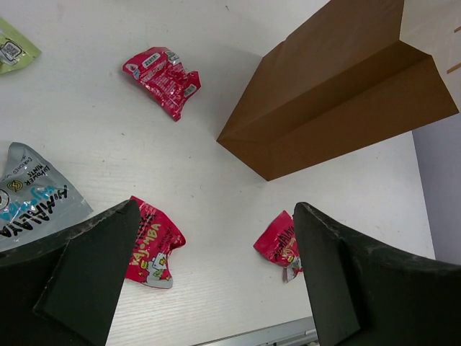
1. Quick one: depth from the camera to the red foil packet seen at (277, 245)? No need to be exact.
Looks like 43 cm.
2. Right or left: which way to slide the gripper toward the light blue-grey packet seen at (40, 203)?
left
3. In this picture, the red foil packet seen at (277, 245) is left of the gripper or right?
The red foil packet seen at (277, 245)? right.
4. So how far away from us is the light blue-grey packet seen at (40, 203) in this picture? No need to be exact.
Estimated at 29 cm.
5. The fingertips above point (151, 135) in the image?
No.
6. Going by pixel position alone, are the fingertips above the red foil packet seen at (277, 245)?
Yes.
